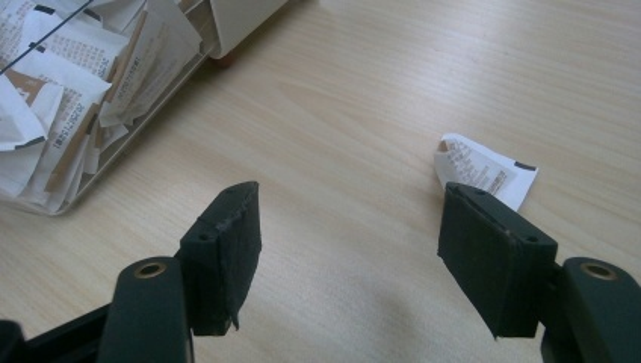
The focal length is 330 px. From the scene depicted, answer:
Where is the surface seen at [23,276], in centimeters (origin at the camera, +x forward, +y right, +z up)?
(13.3, -12.0, -3.8)

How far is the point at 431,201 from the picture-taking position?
0.519 feet

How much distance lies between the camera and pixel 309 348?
12.0 cm

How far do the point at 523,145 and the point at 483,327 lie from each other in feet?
0.348

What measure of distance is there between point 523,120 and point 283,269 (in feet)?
0.537

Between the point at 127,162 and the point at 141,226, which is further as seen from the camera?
the point at 127,162

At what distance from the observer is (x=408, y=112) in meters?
0.193

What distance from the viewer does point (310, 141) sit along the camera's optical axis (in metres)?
0.178

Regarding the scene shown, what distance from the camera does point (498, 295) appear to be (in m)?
0.071

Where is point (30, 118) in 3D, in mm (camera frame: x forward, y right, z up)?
(129, -115, 25)

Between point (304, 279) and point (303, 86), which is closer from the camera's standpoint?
point (304, 279)

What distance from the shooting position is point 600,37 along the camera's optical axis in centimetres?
24.9

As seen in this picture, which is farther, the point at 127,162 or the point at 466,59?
the point at 466,59

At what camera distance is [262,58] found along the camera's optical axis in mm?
220

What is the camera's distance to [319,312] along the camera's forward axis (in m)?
0.128

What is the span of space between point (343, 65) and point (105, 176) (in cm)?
15.4

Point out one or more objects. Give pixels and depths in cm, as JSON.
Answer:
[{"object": "small white printed paper packet", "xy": [486, 170], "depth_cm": 15.8}]
